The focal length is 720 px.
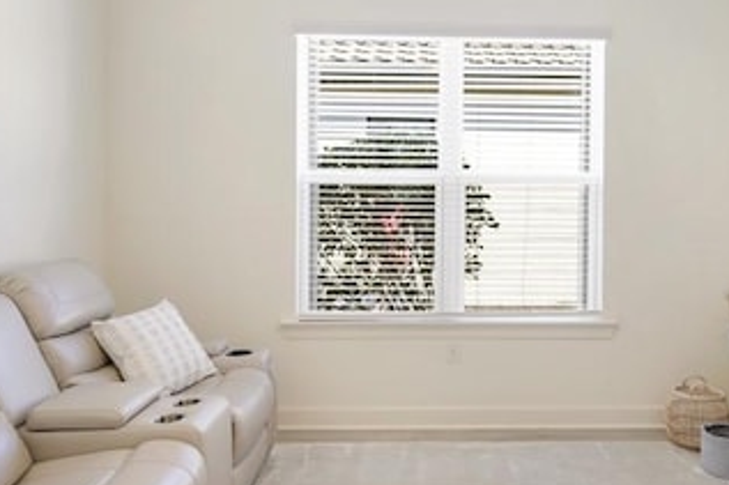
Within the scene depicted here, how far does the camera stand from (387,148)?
4199 mm

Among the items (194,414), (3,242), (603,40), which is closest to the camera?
(194,414)

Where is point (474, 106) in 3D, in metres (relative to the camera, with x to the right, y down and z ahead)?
(0.66, -0.80, 4.15)

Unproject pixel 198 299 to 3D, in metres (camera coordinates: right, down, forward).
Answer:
(-0.91, 0.32, 4.23)

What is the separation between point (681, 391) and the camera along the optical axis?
3840mm

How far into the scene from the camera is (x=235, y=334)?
422 centimetres

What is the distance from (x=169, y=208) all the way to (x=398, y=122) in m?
1.38

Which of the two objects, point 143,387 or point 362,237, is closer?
point 143,387

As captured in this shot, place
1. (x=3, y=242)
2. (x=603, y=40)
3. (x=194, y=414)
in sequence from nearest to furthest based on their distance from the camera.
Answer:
1. (x=194, y=414)
2. (x=3, y=242)
3. (x=603, y=40)

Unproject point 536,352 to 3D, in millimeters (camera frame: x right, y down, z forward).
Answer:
(1005, 636, 4112)

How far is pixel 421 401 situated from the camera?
4.16m

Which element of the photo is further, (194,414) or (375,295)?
(375,295)

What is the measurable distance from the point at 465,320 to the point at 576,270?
73 centimetres

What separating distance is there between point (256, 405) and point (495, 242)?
68.3 inches

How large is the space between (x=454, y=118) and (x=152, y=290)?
6.47 ft

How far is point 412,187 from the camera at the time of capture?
4.20 metres

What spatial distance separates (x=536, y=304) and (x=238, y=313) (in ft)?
5.66

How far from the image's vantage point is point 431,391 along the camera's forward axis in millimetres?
4160

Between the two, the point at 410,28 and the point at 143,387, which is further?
the point at 410,28

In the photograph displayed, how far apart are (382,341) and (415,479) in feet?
2.95

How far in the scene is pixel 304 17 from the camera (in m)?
4.09

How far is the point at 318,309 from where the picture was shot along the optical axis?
4.28 m

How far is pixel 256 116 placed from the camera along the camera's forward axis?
415cm
